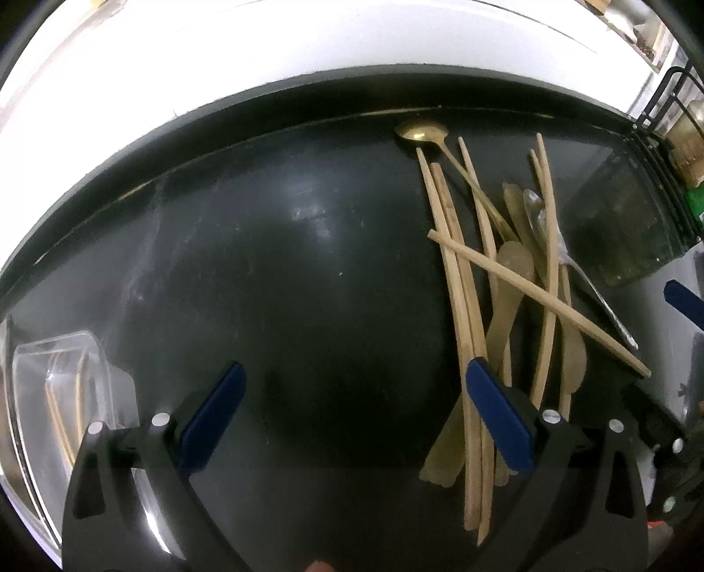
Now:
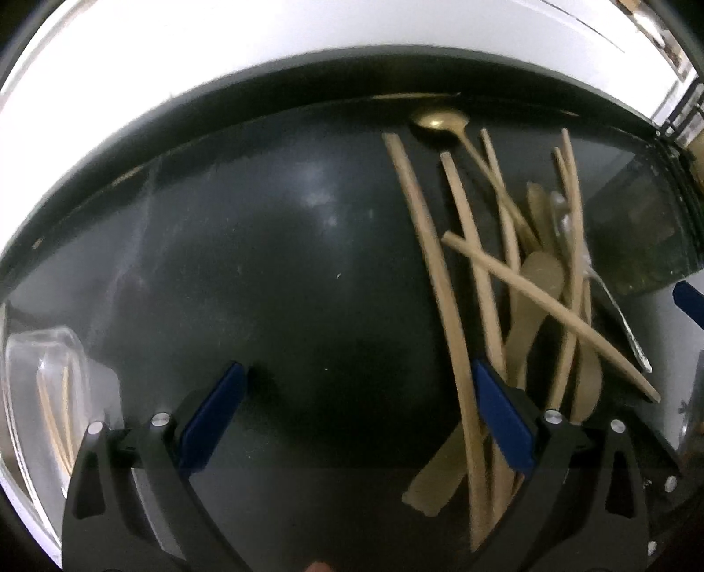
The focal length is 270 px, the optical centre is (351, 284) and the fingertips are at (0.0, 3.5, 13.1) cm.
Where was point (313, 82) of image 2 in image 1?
[307, 102]
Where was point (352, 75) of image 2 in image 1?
[342, 95]
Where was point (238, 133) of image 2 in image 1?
[242, 150]
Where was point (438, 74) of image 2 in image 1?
[419, 90]
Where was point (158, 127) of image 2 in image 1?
[164, 145]
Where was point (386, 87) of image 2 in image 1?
[373, 104]
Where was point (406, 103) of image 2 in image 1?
[391, 118]
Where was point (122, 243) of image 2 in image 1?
[133, 252]
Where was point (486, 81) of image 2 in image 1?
[464, 93]
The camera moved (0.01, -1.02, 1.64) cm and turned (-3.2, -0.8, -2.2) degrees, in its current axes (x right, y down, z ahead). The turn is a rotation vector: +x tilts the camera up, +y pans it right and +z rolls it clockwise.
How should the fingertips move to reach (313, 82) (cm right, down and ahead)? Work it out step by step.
Match in image 1: (307, 102)
Lens distortion: too large to triangulate
Estimated depth ≈ 14.7 cm
Right of the camera ≈ -2.7 cm
Down from the camera ≈ -14.1 cm
From the fingertips = (right, down, depth) − fingertips = (-2.7, -14.1, 14.7) − (0.0, 3.5, 13.1) = (-2.7, -17.6, 1.6) cm
Between the fingers? no
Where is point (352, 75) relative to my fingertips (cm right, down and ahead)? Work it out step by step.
Match in image 1: (342, 95)
Lens distortion: too large to triangulate
Estimated depth ≈ 14.7 cm
Right of the camera ≈ 0.0 cm
Down from the camera ≈ -14.7 cm
From the fingertips = (right, down, depth) − fingertips = (0.0, -14.7, 14.7) − (0.0, 3.5, 13.1) = (0.0, -18.2, 1.6) cm
Between the fingers? no
